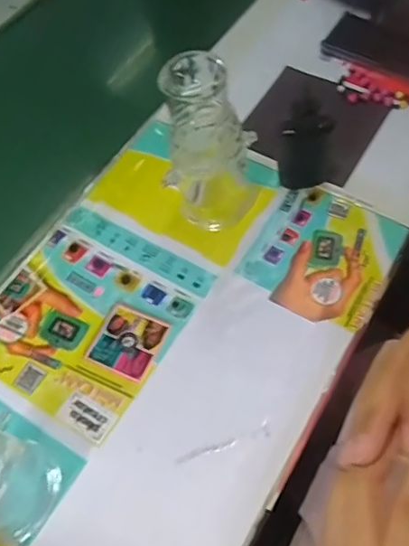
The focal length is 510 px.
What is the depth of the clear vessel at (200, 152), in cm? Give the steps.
Endpoints: (200, 50), (216, 232)
Real size ~ 16.9 cm
Apparent size = sqrt((216 - 200)**2 + (232 - 50)**2) = 183 px
Distance from the camera = focal length * real size / apparent size = 510 * 16.9 / 183 = 47.1 cm
